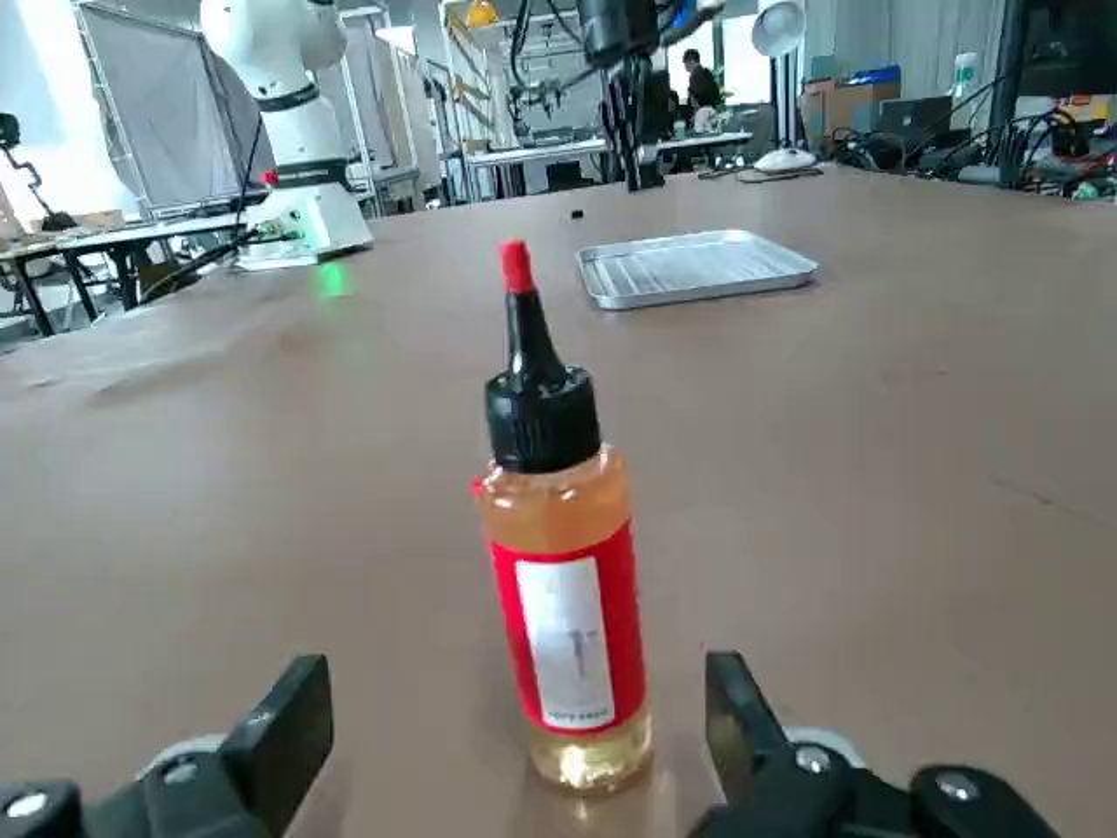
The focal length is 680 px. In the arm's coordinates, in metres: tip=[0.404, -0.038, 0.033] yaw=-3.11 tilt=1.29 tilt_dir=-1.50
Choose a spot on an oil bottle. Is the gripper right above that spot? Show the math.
Oil bottle: at (559, 594)
Spot straight below the gripper: (523, 659)
Error right in the image ≈ 0.012 m
Error up in the image ≈ -0.007 m, ignoring height (the point only appears above the landing spot because of the viewpoint)
Image right, in the arm's axes = (cos(yaw), sin(yaw)) = (cos(-3.11), sin(-3.11)) = (-1.000, -0.032)
Image up, in the arm's axes = (-sin(yaw), cos(yaw)) = (0.032, -1.000)
Move = error right × image right + error up × image up = 0.012 × (-1.000, -0.032) + (-0.007) × (0.032, -1.000) = (-0.012, 0.007) m
New position = tip + move = (0.404, -0.038) + (-0.012, 0.007) = (0.392, -0.031) m
Length of the move = √((-0.012)² + 0.007²) = 0.014 m
Lined up (within 0.02 m)? 0.014 < 0.02, so yes
